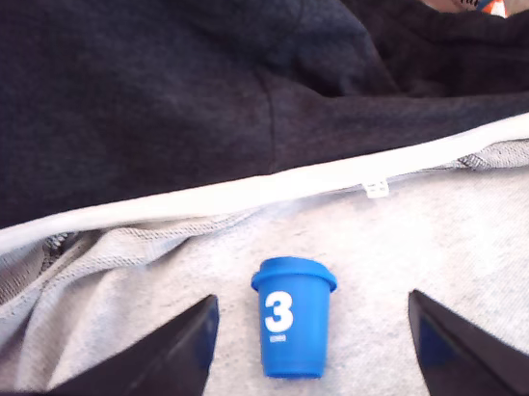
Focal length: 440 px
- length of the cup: 1.8 inches.
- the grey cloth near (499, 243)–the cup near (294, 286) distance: 4.5 inches.
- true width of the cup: 1.1 inches.
